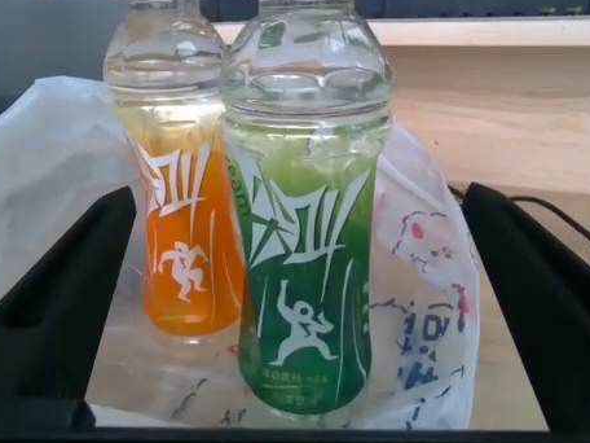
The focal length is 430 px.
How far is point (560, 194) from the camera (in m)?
0.459
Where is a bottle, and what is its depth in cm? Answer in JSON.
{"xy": [305, 73], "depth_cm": 14.0}
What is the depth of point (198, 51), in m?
0.198
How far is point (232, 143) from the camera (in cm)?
16.0
